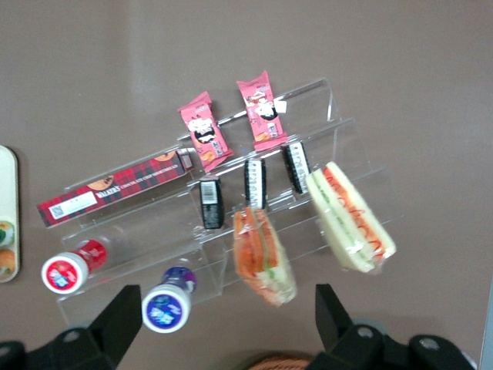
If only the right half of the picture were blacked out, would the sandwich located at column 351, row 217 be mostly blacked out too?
Yes
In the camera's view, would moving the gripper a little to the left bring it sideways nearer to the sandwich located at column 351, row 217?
No
